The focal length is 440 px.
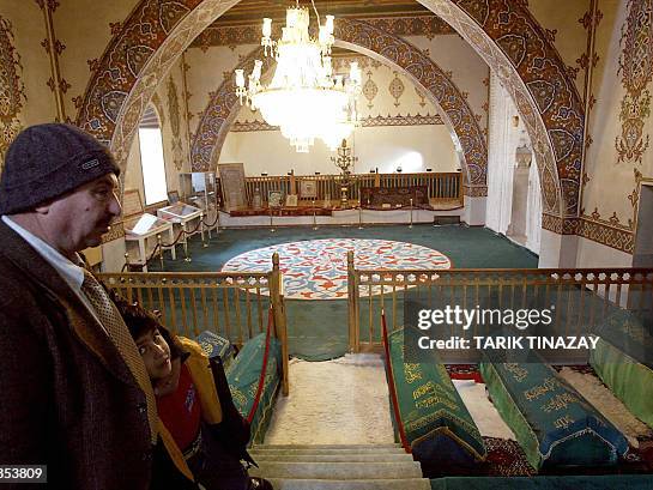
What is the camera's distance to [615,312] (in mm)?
4005

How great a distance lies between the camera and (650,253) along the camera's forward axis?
4.89m

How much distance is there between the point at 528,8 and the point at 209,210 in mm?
8425

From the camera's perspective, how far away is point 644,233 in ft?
15.9

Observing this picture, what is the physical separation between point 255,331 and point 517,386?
10.6 ft

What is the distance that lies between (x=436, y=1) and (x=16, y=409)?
6505 mm

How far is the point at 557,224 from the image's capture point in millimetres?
6281

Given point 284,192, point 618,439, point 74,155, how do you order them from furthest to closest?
point 284,192, point 618,439, point 74,155

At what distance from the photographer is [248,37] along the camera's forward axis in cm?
1081

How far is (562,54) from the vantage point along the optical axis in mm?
5636

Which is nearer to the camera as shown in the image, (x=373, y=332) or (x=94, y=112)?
(x=373, y=332)

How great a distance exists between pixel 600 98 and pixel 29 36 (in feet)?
23.7

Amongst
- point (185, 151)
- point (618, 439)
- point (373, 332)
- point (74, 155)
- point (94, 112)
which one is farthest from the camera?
point (185, 151)

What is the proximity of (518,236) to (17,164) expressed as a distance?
10.1m

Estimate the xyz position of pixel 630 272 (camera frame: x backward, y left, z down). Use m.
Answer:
(-3.92, -2.77, 0.25)

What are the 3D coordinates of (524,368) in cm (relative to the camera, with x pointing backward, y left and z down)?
(-333, -152, 95)

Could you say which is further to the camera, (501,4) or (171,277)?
(501,4)

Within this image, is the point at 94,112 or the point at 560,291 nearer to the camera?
the point at 560,291

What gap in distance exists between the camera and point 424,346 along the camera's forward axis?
3758 mm

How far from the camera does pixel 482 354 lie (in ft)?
13.7

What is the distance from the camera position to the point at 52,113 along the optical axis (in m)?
5.84

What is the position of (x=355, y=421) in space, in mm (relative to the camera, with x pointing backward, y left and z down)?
(-3507, -232, 1411)

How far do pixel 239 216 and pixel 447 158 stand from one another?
7.28 m
